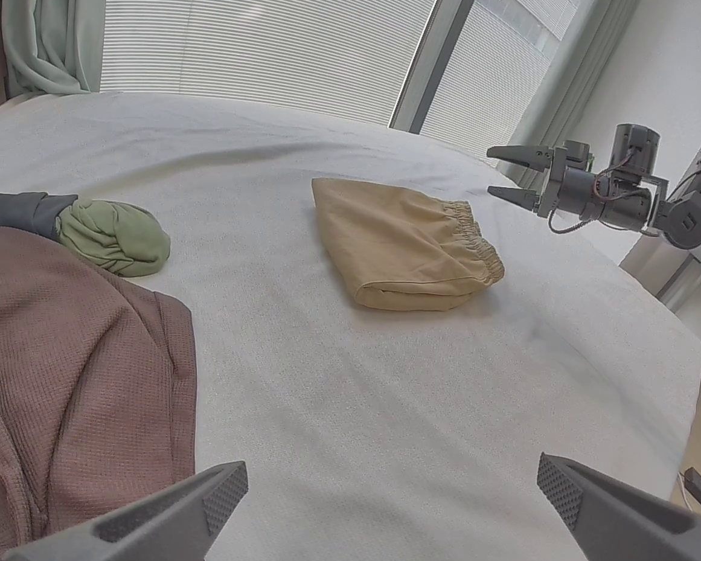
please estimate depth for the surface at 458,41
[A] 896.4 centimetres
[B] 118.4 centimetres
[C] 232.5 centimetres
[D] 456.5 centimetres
B

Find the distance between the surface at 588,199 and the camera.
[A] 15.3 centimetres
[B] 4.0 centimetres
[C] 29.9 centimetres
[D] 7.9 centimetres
C

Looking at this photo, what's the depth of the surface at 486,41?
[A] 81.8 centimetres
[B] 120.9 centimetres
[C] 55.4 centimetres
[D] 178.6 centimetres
B

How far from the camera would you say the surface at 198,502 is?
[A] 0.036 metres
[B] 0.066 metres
B

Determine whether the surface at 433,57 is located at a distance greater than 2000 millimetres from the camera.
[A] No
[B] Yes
A

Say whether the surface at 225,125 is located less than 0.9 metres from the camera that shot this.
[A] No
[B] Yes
B

